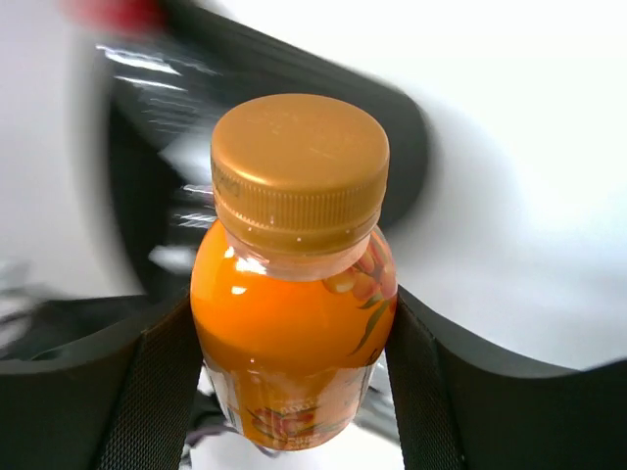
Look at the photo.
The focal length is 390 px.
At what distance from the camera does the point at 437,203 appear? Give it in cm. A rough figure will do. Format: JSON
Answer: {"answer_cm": 42}
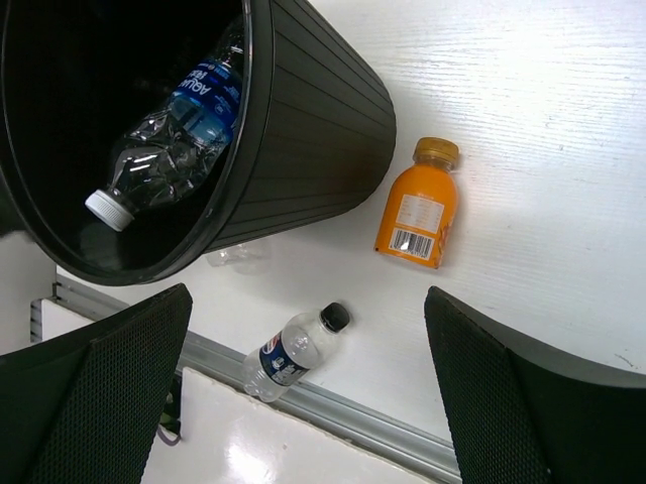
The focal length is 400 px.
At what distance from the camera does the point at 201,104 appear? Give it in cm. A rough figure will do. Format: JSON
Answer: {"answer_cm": 29}
